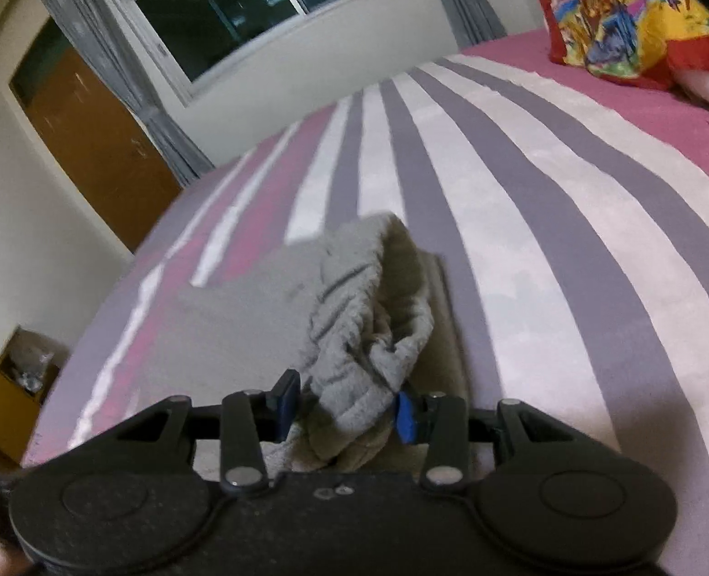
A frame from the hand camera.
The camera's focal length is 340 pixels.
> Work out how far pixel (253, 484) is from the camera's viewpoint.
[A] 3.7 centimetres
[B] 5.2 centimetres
[B] 5.2 centimetres
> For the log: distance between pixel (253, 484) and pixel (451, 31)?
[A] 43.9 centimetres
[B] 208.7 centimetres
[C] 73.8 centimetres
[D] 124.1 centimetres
[B] 208.7 centimetres
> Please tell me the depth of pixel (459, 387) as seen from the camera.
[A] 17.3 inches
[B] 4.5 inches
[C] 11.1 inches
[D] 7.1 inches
[D] 7.1 inches
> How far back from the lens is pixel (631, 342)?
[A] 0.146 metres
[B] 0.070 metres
[A] 0.146 metres
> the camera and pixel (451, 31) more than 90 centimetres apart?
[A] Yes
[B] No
[A] Yes
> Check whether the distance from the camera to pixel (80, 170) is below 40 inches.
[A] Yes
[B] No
[B] No
